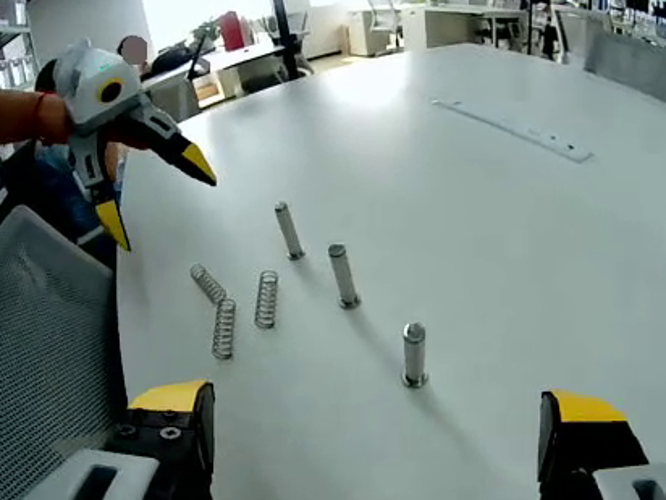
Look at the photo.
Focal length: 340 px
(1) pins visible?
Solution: yes
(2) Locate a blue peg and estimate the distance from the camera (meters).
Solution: not visible
